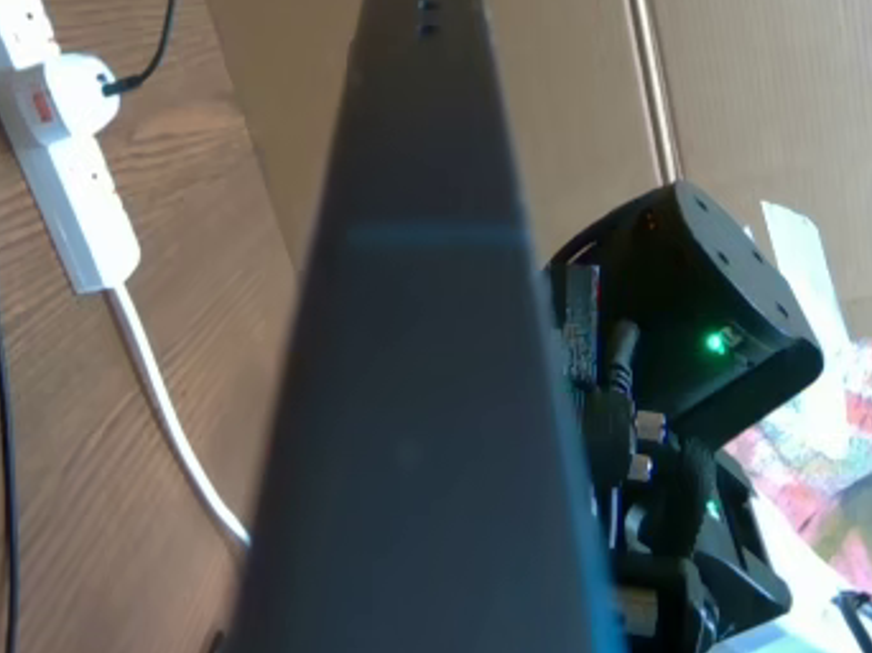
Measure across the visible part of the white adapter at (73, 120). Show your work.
Actual span ~ 6.7 cm
Edges: (14, 146), (117, 102)
Apparent span = sqrt((117 - 14)**2 + (146 - 102)**2) = 112 px
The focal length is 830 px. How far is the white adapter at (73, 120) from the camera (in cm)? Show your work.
Distance from the camera = focal length * actual span / apparent span = 830 * 6.7 / 112 = 49.7 cm
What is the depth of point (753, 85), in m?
0.880
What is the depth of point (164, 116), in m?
0.727
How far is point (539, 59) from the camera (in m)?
0.886
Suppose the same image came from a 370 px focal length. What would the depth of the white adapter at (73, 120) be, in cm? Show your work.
Distance from the camera = focal length * actual span / apparent span = 370 * 6.7 / 112 = 22.1 cm
